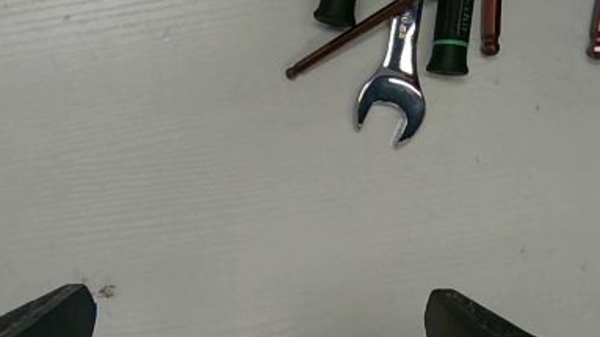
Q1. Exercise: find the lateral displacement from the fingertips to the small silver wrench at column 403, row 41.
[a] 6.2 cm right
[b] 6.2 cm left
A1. a

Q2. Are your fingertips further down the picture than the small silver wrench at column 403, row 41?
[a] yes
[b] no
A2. a

